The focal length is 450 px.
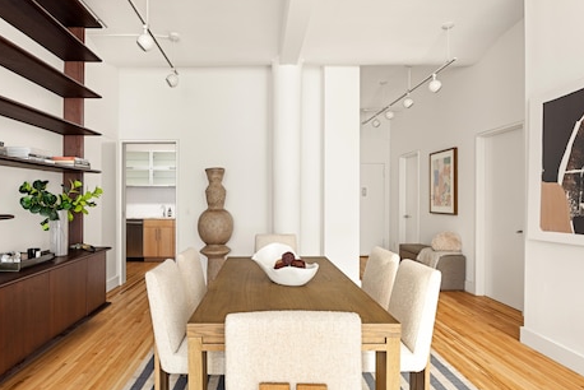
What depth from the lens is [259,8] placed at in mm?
4087

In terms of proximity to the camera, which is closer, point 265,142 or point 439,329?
point 439,329

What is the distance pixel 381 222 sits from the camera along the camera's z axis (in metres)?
8.98

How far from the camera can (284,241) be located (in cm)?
408

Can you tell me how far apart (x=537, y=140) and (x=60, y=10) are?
161 inches

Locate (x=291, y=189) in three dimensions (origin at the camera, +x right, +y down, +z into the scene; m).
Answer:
(-0.02, -0.07, 5.49)

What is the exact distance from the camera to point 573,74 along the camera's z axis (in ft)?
11.0

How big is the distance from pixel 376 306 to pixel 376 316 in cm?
20

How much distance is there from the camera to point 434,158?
270 inches

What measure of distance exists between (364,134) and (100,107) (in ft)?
17.0

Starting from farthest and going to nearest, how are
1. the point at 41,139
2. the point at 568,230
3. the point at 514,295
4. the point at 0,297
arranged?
the point at 514,295 → the point at 41,139 → the point at 568,230 → the point at 0,297

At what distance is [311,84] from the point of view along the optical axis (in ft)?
19.6

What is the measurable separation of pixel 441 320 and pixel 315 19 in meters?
3.21

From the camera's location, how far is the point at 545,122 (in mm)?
3580

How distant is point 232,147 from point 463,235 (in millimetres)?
3252

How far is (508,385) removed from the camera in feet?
9.81

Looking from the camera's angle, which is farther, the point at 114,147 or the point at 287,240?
the point at 114,147

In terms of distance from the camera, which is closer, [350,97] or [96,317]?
[96,317]

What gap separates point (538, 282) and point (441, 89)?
3628 millimetres

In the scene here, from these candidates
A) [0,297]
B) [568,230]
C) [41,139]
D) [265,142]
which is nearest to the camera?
[0,297]

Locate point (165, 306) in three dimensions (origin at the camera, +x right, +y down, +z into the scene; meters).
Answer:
(-0.61, 0.54, 2.14)

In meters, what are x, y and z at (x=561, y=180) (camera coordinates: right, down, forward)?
(1.96, -0.11, 3.38)

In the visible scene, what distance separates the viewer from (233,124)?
6.03m
